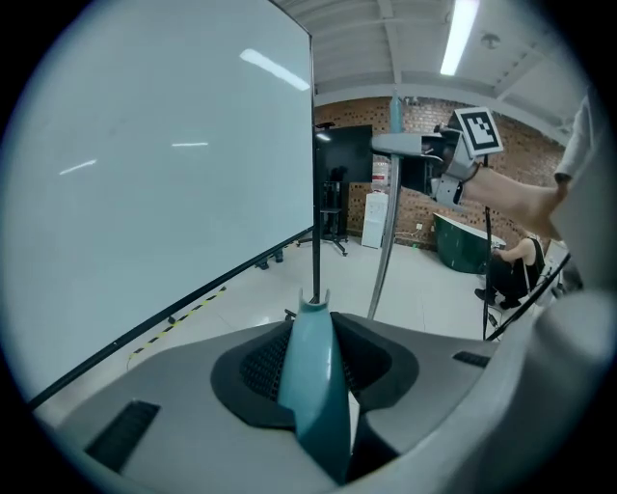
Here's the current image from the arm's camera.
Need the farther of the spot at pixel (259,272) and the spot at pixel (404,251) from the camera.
The spot at pixel (404,251).
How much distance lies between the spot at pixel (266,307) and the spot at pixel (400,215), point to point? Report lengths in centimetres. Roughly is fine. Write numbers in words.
Two hundred thirty-four centimetres.
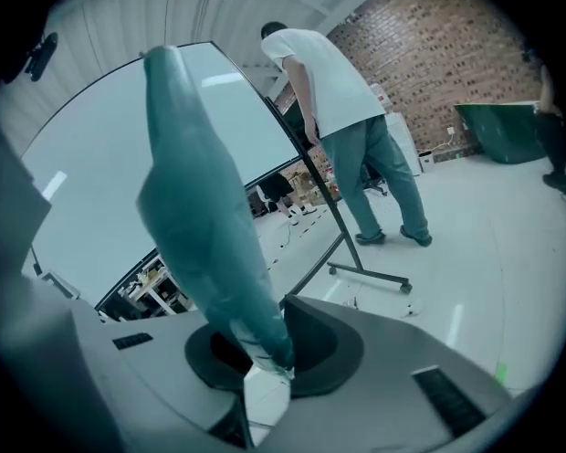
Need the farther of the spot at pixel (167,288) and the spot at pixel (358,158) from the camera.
The spot at pixel (167,288).
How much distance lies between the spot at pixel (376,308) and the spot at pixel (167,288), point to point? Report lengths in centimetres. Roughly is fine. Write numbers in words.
Three hundred thirty-five centimetres.
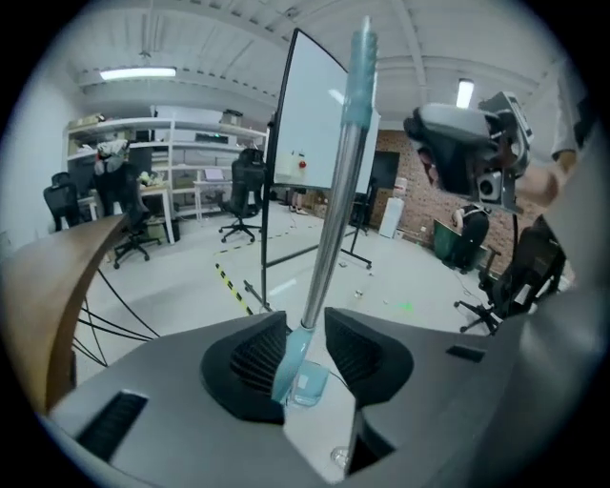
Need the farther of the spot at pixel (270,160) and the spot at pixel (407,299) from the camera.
The spot at pixel (407,299).
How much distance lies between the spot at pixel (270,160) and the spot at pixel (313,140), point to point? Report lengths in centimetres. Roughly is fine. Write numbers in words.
Twenty-nine centimetres.
